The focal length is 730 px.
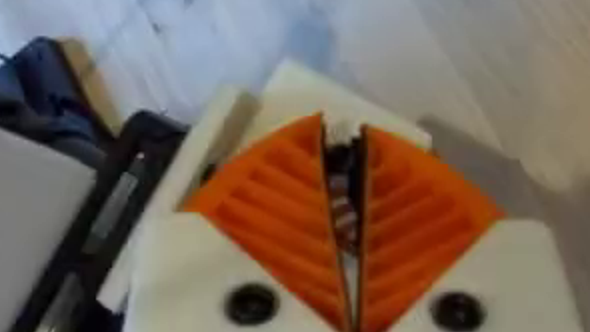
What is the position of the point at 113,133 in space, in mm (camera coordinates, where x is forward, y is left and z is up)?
(443, 107, 20)

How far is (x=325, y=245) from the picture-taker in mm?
160

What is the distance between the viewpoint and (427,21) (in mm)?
373

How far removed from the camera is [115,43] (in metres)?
0.444

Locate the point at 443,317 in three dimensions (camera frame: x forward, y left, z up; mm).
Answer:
(145, -29, -30)

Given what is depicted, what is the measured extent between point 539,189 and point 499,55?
6.9 cm

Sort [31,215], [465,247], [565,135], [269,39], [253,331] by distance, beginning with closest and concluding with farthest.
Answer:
1. [253,331]
2. [465,247]
3. [31,215]
4. [565,135]
5. [269,39]

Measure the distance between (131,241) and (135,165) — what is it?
2.2 centimetres

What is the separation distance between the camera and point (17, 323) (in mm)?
211

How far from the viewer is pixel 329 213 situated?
0.553 feet

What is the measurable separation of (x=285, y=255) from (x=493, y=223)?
0.047 metres

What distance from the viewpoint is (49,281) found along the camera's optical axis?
21.1 centimetres

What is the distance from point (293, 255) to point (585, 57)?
245 mm

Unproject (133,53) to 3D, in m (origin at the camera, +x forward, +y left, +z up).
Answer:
(0.439, 0.096, 0.068)

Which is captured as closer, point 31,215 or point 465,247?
point 465,247

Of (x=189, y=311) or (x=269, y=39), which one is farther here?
(x=269, y=39)

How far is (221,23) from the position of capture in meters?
0.418

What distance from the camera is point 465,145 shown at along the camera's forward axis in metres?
0.365

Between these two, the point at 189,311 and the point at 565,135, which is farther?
the point at 565,135

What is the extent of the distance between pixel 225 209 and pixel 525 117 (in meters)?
0.230

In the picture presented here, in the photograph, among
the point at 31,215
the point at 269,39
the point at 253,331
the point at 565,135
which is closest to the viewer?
the point at 253,331

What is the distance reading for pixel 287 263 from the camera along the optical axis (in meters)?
0.155

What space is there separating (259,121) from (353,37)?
7.36 inches
